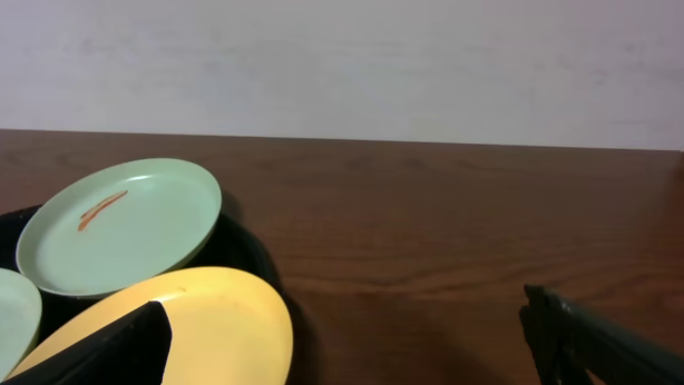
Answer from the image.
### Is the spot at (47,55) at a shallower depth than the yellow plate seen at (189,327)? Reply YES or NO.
NO

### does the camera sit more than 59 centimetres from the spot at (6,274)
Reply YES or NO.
NO

